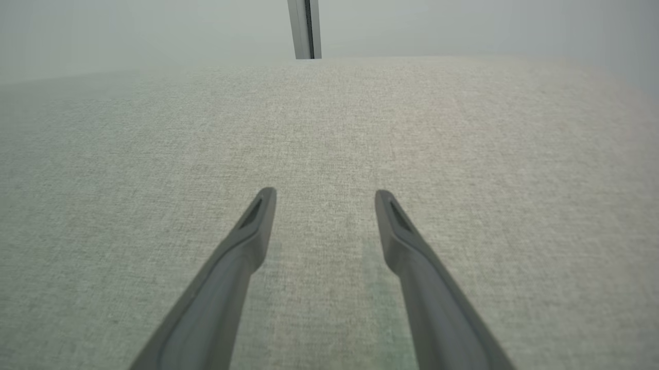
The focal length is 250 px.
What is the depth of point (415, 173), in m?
0.159
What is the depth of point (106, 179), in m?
0.168
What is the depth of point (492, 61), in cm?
28.9
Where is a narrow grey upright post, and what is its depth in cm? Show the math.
Position in the image: (305, 28)
Opposite edges: (291, 30), (319, 28)
Size in the image = √((319 − 291)² + (30 − 28)²) = 28 px
Real size ≈ 6.3 cm
Depth = focal length × real size ÷ size in the image = 250 × 6.3 ÷ 28 = 56.2 cm
